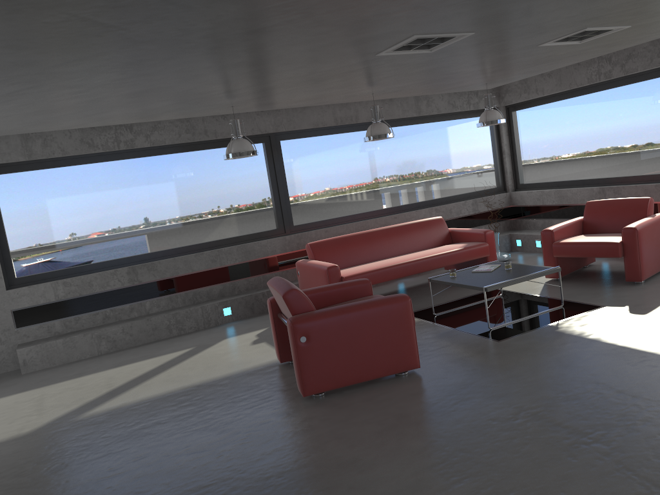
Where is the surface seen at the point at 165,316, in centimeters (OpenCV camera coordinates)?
(-210, 88, 733)

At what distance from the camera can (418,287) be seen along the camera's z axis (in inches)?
316

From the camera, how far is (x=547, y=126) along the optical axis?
9296mm

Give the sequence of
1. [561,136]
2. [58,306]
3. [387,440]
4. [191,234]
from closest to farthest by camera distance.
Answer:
[387,440]
[58,306]
[191,234]
[561,136]

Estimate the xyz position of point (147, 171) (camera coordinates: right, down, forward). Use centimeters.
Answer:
(-243, -101, 759)

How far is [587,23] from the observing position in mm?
4719

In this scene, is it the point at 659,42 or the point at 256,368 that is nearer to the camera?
the point at 256,368

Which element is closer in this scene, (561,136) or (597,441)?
(597,441)

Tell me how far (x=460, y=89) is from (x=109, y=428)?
20.2 feet

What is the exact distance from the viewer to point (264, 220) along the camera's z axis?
8.32 meters

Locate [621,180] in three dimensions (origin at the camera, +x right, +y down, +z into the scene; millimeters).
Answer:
(4188, -967, 8209)

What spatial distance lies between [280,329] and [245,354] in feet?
2.79

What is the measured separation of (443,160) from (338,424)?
6489 mm

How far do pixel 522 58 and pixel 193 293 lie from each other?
5.01 metres

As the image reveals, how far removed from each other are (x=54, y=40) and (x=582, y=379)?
4.03m

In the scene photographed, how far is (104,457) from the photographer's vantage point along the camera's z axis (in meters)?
4.08

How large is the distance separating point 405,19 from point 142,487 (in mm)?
3390

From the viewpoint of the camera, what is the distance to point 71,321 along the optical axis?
7145mm

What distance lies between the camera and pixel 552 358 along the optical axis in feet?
15.3

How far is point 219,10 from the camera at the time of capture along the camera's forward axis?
2924mm

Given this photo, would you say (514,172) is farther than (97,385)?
Yes

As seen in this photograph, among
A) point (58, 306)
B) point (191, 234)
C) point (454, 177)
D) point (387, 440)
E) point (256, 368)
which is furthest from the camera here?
point (454, 177)

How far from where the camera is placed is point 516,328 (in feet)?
18.2
